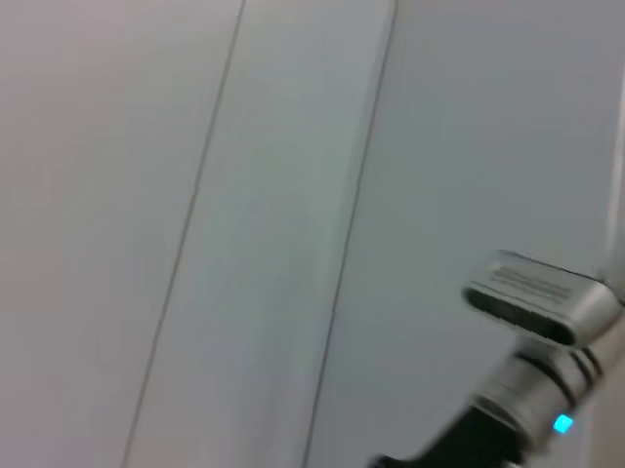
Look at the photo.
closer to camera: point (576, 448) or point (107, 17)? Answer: Point (107, 17)
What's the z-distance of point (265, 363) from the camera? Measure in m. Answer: 0.808 m
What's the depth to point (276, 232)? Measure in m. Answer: 0.802 m
